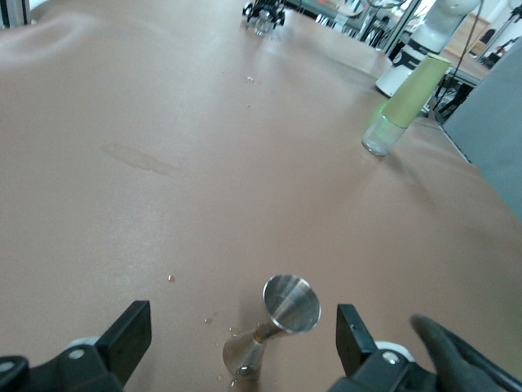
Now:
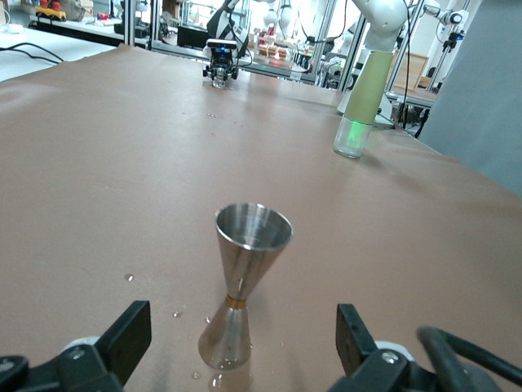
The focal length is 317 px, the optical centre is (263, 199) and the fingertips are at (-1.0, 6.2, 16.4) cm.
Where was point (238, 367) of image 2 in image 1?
[251, 375]
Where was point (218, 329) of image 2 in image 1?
[241, 348]
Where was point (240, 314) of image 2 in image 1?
[261, 347]
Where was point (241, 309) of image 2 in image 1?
[263, 344]
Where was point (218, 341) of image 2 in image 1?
[240, 357]
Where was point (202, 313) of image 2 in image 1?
[229, 322]
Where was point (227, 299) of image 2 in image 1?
[255, 334]
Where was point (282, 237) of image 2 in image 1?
[311, 317]
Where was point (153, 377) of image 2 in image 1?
[182, 377]
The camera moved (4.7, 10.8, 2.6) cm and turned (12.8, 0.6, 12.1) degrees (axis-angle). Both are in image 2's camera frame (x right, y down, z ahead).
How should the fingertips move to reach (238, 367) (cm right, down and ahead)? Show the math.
Same point in image 1: (251, 375)
Lens distortion: small
Corrected for the turn = (251, 375) rotated by (-12.8, -0.6, -12.1) degrees = (297, 481)
Shift in y = 481 − 367 = 114 px
Pixels from centre = 481 − 199 = 282 px
Depth = (focal length × move down − pixels from centre × move ahead) / shift = (317 × 10.8 − 282 × 2.6) / 114 = (3423.6 − 733.2) / 114 = 2690.4 / 114 = 23.6 cm
Right of the camera = (x − centre x) × depth / focal length = (238 − 263) × 23.6 / 317 = -1.9 cm
Down from the camera = (y − centre y) × depth / focal length = (367 − 199) × 23.6 / 317 = 12.5 cm
From the fingertips = (right, down, depth) − fingertips = (-1.9, 12.5, 23.6) − (-1.0, 6.2, 16.4) = (-0.9, 6.3, 7.2) cm
Is that point where the fingertips would close? no
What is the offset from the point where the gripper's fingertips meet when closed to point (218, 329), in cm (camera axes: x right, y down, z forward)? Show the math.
Same point in image 1: (241, 348)
Lens distortion: small
Corrected for the turn = (241, 348) rotated by (-12.8, -0.6, -12.1) degrees = (279, 448)
Shift in y = 448 − 329 = 119 px
Pixels from centre = 448 − 199 = 249 px
Depth = (focal length × move down − pixels from centre × move ahead) / shift = (317 × 10.8 − 249 × 2.6) / 119 = (3423.6 − 647.4) / 119 = 2776.2 / 119 = 23.3 cm
Right of the camera = (x − centre x) × depth / focal length = (218 − 263) × 23.3 / 317 = -3.3 cm
Down from the camera = (y − centre y) × depth / focal length = (329 − 199) × 23.3 / 317 = 9.6 cm
From the fingertips = (right, down, depth) − fingertips = (-3.3, 9.6, 23.3) − (-1.0, 6.2, 16.4) = (-2.3, 3.4, 6.9) cm
Is that point where the fingertips would close? no
